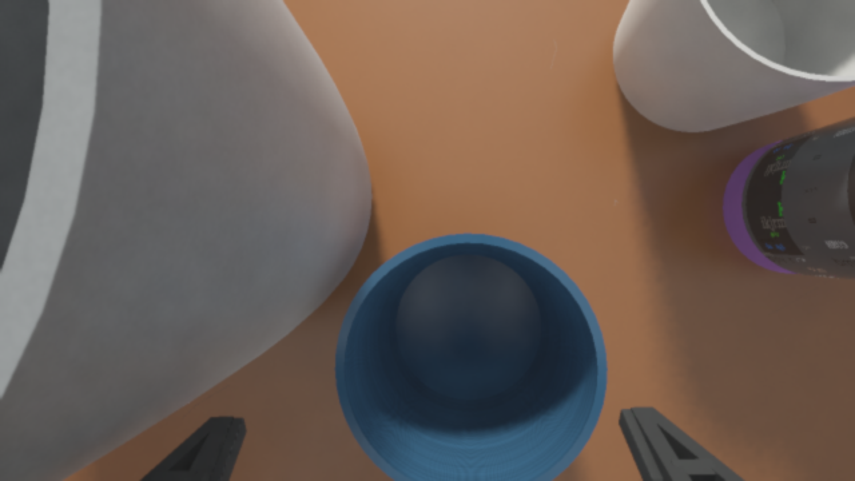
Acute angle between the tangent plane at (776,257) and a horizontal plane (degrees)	89 deg
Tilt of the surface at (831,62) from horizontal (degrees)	86 deg
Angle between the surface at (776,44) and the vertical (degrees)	90 deg
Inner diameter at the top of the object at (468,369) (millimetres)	69 mm
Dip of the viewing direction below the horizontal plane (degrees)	86 deg
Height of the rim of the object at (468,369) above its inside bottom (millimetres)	74 mm
